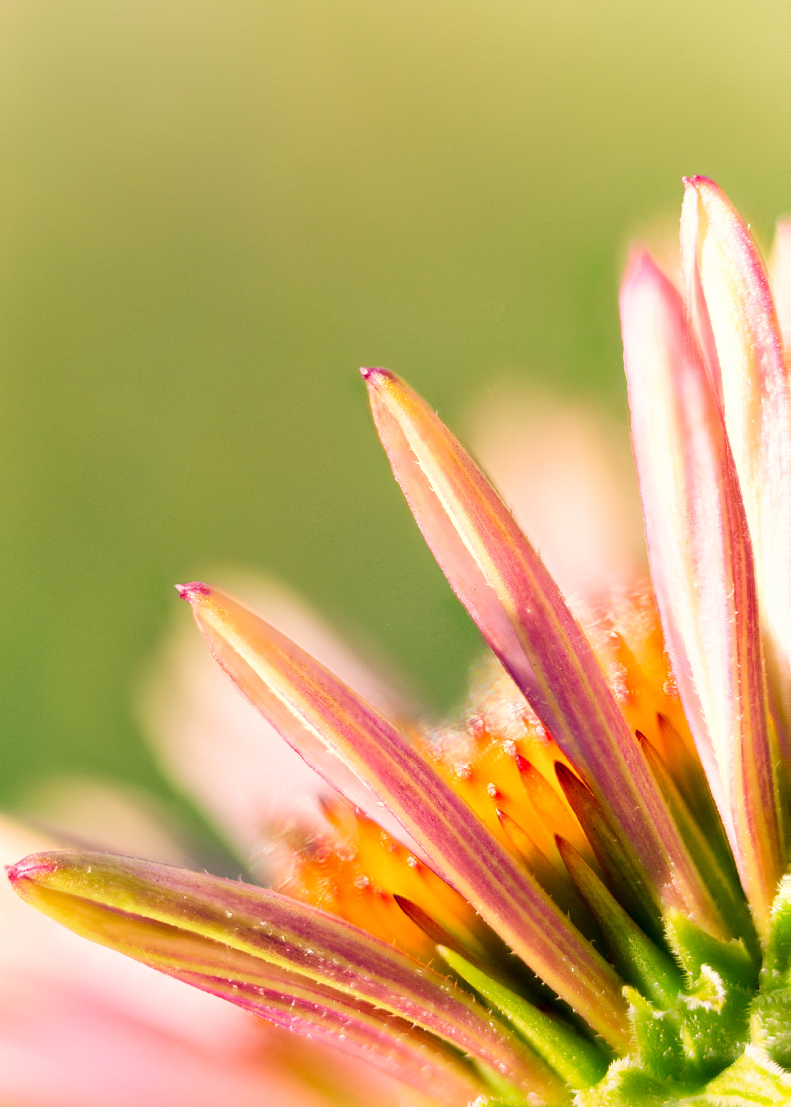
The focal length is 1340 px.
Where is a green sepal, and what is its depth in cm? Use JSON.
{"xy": [623, 935], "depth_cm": 4.0}
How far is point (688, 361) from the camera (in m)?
0.040
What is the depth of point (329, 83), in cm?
5.0
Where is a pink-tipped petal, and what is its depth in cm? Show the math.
Pixel: (704, 568)
Edges: (643, 252), (765, 922)
Span in the image = √((765 - 643)² + (922 - 252)²) = 681 px
Physical span ≈ 2.0 cm
Distance = focal length × physical span / span in the image = 1340 × 2.0 / 681 = 3.9 cm
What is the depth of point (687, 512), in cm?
4.0
